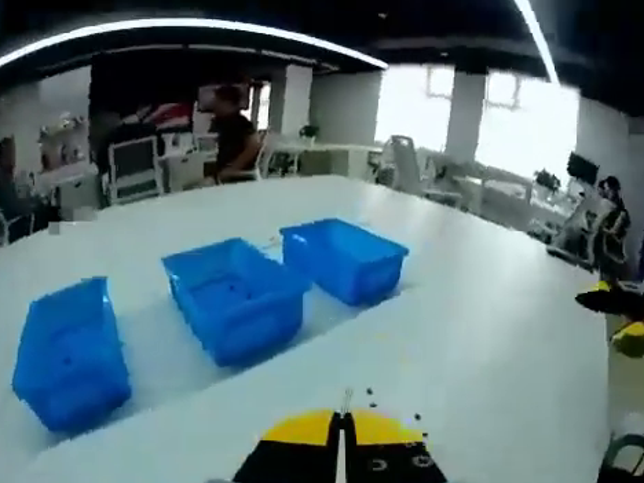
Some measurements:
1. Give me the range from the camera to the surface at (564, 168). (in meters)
3.139 meters.
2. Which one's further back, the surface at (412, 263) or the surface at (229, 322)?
The surface at (412, 263).
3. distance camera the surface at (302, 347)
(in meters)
0.282 meters.
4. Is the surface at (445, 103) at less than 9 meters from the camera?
Yes.
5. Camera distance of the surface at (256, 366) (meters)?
0.252 meters.
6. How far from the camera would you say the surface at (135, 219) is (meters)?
0.651 meters.
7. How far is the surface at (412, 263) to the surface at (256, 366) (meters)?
0.340 meters.
